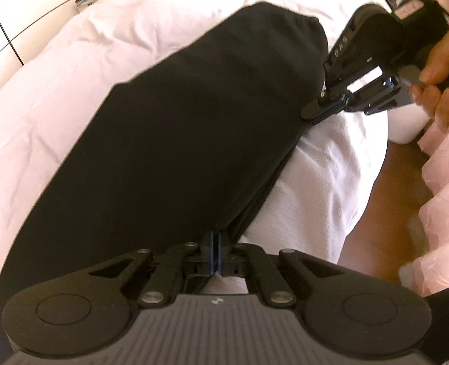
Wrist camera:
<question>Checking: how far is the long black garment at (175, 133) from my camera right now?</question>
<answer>That's 0.213 meters.</answer>
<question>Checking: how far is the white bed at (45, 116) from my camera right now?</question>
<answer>That's 0.338 meters.</answer>
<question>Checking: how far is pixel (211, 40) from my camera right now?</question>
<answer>That's 0.321 meters.</answer>
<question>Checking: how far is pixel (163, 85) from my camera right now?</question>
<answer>That's 0.249 meters.</answer>
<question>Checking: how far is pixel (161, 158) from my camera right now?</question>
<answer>That's 0.202 meters.</answer>
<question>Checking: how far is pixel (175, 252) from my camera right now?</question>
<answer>That's 0.097 meters.</answer>
